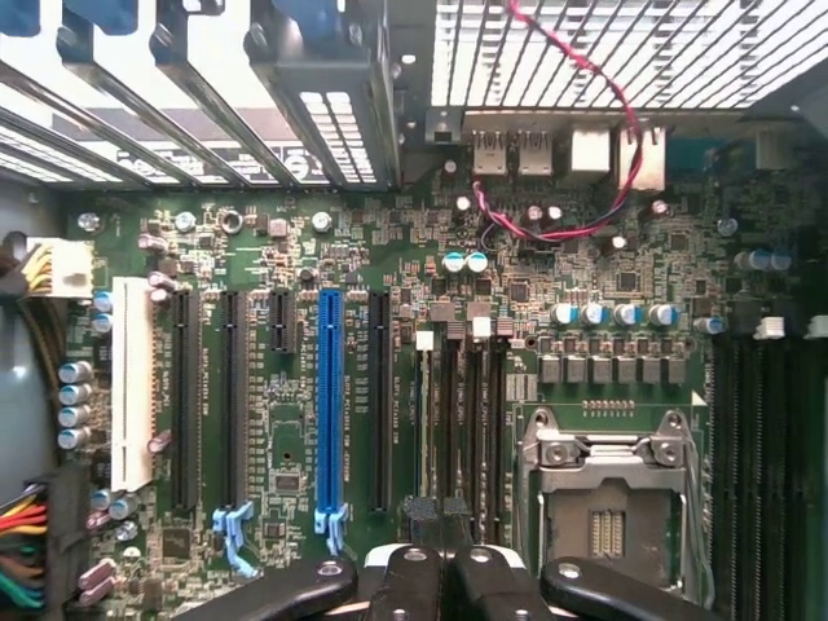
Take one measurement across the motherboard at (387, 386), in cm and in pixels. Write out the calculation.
True span ≈ 28.0 cm
Edges: (68, 391), (738, 381)
Apparent span = √((738 − 68)² + (391 − 381)²) = 670 px
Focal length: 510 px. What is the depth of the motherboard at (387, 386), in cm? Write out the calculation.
Depth = focal length × true span / apparent span = 510 × 28.0 / 670 = 21.3 cm
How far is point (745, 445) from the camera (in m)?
0.213
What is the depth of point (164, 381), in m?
0.218
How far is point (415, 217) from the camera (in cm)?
21.7
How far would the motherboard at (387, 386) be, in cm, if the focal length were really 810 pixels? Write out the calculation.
Depth = focal length × true span / apparent span = 810 × 28.0 / 670 = 33.9 cm
